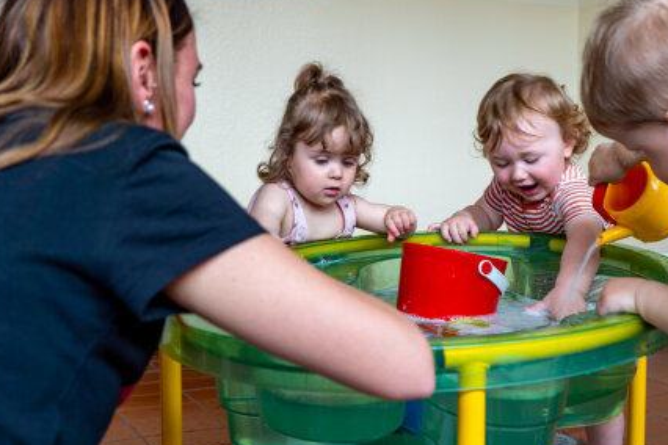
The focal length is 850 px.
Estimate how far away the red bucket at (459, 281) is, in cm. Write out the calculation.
Edges: (398, 281), (508, 281)
Physical size ~ 16.2 cm
Size in pixels = 508 - 398 = 110 px
Depth = focal length * physical size / size in pixels = 850 * 16.2 / 110 = 125.2 cm
